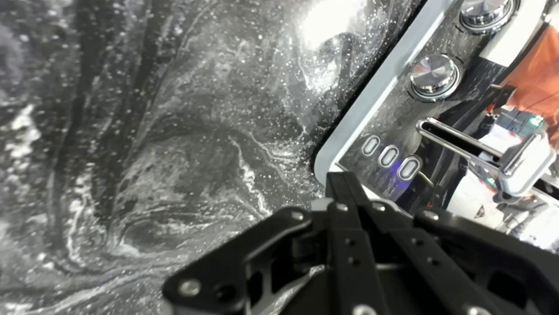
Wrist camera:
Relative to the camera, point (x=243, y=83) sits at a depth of 8.2 in.
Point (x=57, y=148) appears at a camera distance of 6.6 in.
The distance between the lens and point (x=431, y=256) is 3.6 in.
